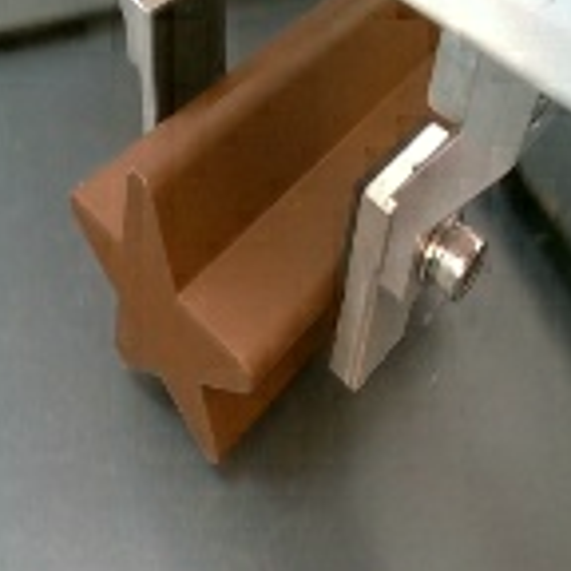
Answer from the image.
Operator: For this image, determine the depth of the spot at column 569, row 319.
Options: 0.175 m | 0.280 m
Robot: 0.175 m
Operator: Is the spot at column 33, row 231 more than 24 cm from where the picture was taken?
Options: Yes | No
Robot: No
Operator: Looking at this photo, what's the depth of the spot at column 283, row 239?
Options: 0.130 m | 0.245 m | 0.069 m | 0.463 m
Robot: 0.130 m
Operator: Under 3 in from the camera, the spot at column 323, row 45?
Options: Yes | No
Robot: No
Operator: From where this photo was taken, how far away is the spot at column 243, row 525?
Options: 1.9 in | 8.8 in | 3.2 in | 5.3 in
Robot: 5.3 in
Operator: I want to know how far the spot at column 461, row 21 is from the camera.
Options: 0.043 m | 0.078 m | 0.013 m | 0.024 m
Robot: 0.078 m
